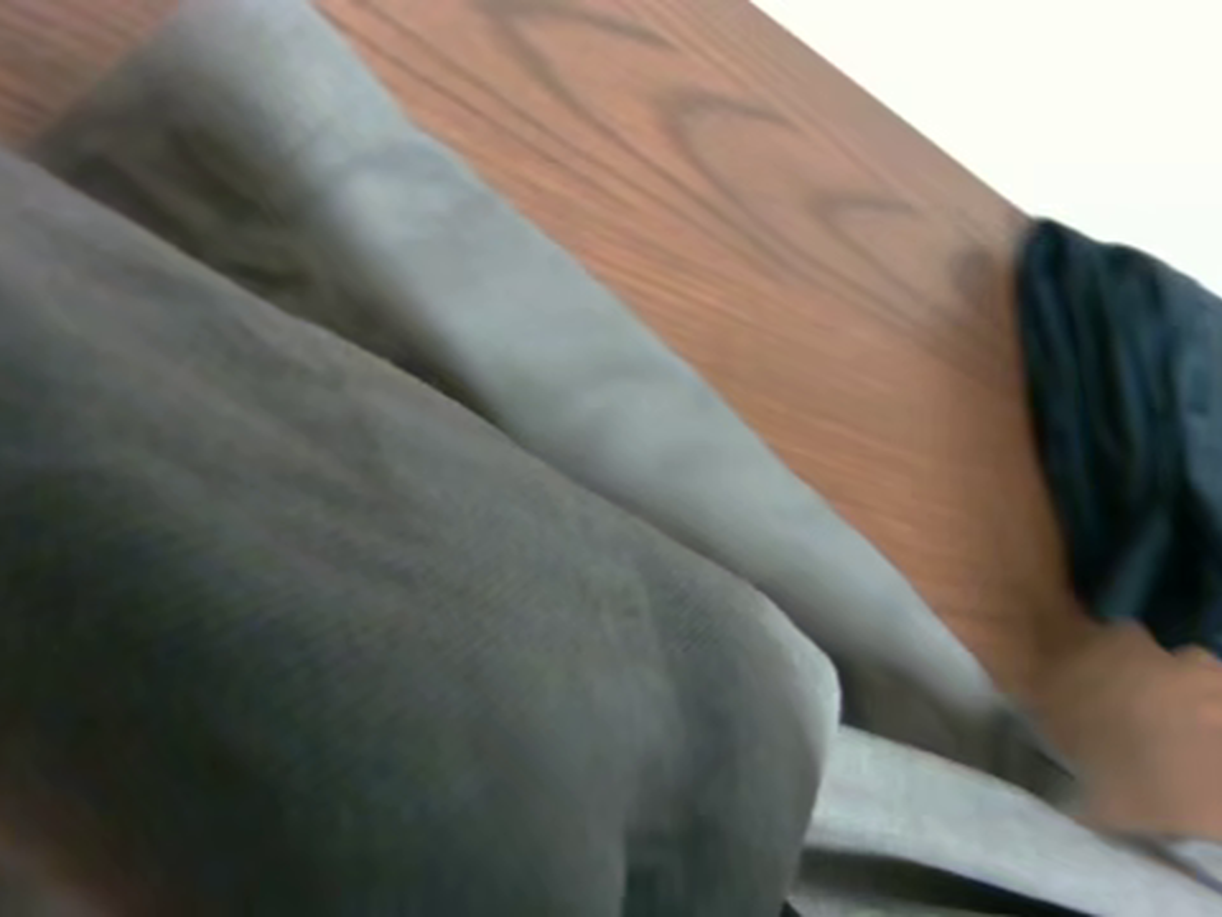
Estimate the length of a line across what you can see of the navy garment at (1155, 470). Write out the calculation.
Real size ≈ 23.8 cm
Edge pixels: (1148, 254), (1161, 641)
Size in the image = √((1161 - 1148)² + (641 - 254)²) = 387 px
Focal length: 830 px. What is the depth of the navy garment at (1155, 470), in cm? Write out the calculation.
Depth = focal length · real size / size in the image = 830 · 23.8 / 387 = 51.0 cm
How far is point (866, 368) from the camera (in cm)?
42.2
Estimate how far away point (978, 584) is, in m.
0.442
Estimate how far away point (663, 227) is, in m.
0.349
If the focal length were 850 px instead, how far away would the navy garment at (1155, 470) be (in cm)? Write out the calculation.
Depth = focal length · real size / size in the image = 850 · 23.8 / 387 = 52.3 cm
